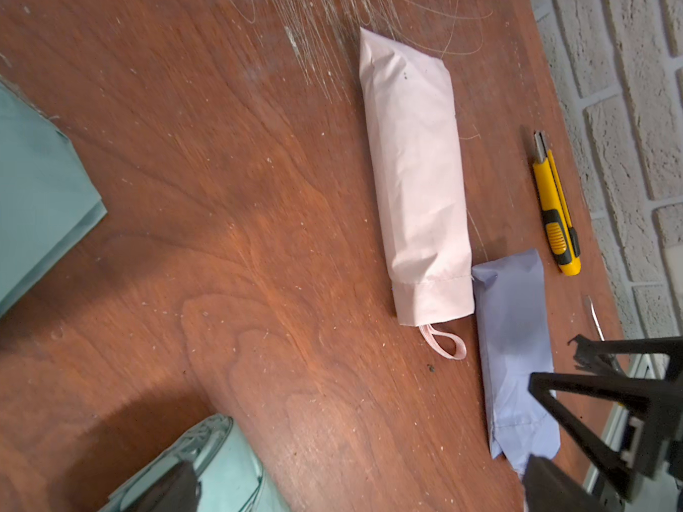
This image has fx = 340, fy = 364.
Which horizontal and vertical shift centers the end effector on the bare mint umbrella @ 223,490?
0.06 meters left; 0.05 meters down
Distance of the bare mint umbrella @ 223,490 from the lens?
0.14 meters
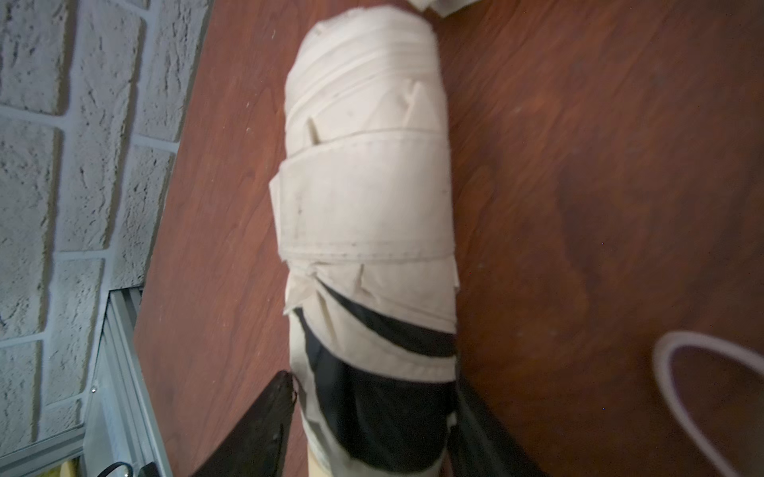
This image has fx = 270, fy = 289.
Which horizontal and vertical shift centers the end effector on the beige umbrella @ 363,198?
0.00 meters left; 0.07 meters up
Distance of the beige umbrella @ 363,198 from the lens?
0.07 meters
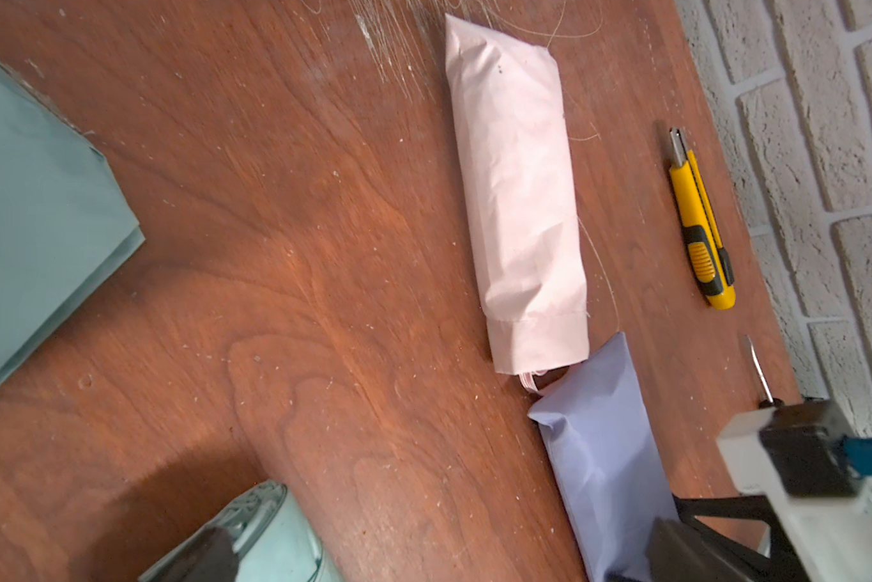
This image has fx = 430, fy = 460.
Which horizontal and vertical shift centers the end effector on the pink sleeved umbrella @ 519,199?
0.04 meters right; 0.03 meters up
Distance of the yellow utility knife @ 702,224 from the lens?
0.36 meters
